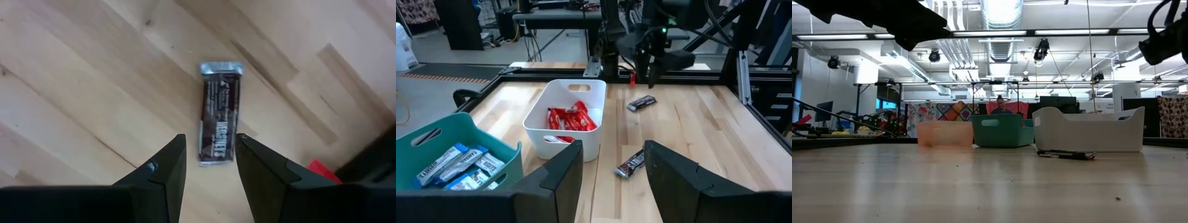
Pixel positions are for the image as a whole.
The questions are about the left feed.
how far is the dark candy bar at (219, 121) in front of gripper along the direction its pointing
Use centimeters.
Approximately 5cm
